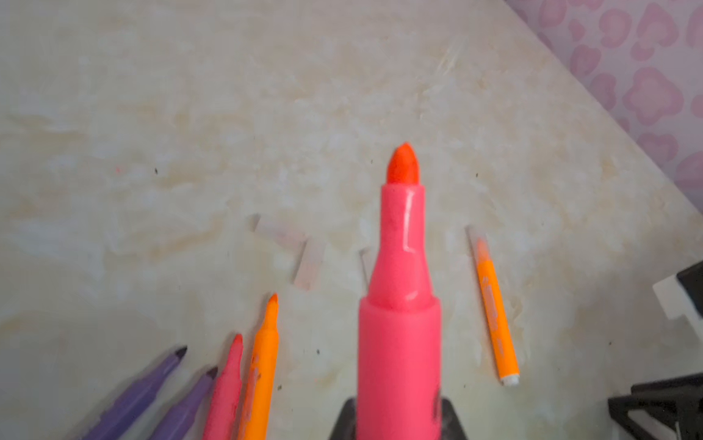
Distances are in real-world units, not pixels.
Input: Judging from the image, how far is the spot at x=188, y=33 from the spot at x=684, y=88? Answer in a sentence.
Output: The spot at x=188, y=33 and the spot at x=684, y=88 are 703 millimeters apart.
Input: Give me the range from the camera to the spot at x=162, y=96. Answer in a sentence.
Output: From the viewpoint of this photo, the spot at x=162, y=96 is 368 millimeters away.
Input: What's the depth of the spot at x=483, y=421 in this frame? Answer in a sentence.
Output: Measured from the camera, the spot at x=483, y=421 is 300 millimeters away.
